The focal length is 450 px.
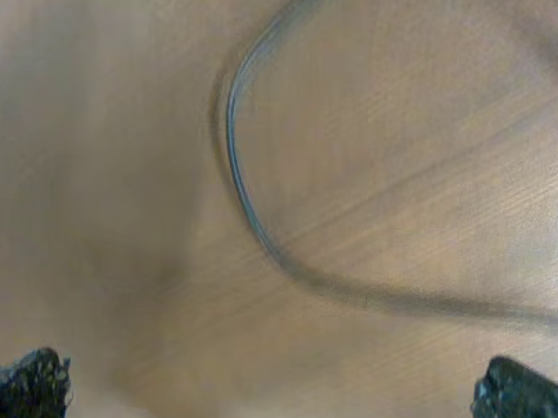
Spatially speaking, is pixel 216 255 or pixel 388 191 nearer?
pixel 388 191

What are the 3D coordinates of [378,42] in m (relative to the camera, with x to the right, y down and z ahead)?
(0.059, -0.099, 0.266)

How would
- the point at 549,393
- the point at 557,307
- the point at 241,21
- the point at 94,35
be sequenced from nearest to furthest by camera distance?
the point at 549,393 → the point at 557,307 → the point at 241,21 → the point at 94,35

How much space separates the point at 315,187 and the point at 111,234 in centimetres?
15.8

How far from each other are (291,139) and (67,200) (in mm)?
184

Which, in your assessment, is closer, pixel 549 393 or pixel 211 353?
pixel 549 393

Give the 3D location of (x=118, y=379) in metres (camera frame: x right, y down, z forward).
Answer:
(-0.120, 0.128, 0.333)

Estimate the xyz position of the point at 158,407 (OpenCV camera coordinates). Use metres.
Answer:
(-0.087, 0.144, 0.323)

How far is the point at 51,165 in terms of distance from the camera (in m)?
0.35

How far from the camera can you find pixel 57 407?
0.09 metres

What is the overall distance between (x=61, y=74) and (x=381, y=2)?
0.24 metres

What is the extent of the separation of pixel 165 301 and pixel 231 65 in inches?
6.64

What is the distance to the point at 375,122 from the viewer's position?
0.27m

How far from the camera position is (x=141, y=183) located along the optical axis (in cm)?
32.1

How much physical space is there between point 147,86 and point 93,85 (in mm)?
47

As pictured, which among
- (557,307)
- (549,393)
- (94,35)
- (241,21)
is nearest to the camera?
(549,393)

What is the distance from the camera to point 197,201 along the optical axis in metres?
0.31

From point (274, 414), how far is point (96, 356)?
14.5cm

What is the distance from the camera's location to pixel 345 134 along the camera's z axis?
0.898 ft

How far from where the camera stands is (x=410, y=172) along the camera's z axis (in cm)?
26.3

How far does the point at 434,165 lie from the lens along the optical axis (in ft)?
0.85

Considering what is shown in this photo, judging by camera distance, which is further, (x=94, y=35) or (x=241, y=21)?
(x=94, y=35)

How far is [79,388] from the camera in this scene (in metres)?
0.34
